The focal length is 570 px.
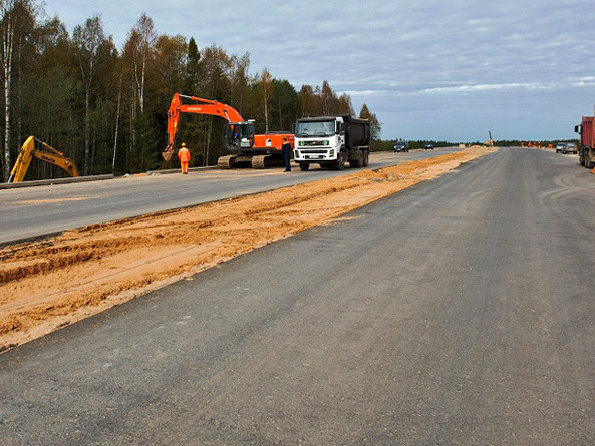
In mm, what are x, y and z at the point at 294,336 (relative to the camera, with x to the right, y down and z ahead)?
(-23, 863, 4324)

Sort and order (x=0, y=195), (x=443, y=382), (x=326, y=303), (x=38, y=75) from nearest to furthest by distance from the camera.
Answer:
(x=443, y=382)
(x=326, y=303)
(x=0, y=195)
(x=38, y=75)

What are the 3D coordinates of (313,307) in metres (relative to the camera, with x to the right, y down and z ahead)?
(0.14, 0.76, 5.10)

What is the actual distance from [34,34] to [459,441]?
41.4m

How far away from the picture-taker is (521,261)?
23.5 feet

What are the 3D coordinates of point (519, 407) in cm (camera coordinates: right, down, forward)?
(124, 103, 320)

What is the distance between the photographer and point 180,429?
2.92 m

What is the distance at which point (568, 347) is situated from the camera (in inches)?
164

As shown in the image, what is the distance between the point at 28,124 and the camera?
41.0m

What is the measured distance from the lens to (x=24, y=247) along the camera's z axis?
7.99 m

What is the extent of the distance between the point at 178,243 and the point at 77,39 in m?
47.7

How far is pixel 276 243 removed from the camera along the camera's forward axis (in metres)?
8.39

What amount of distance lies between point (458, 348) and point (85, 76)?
51263 mm

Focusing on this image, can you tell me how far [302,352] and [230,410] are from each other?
3.18 feet

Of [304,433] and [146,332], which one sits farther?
[146,332]

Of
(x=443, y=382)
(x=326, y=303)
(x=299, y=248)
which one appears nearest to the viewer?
(x=443, y=382)

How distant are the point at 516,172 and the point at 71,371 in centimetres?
2704

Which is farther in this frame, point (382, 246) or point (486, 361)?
point (382, 246)

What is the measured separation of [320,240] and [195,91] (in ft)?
174

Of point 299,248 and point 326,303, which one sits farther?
point 299,248

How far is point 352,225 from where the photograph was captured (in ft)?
33.2

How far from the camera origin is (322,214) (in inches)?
458

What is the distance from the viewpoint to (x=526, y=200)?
14482 millimetres
